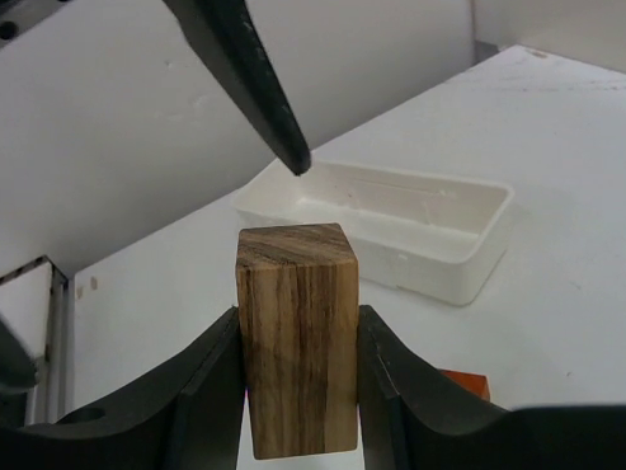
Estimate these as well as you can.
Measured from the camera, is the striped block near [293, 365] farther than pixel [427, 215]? No
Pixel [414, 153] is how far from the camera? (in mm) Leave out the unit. 603
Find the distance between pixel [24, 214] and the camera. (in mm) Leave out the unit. 677
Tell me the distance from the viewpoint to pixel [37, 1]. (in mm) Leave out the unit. 150
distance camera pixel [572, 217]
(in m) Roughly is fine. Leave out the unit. 0.44
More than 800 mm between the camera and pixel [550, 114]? No
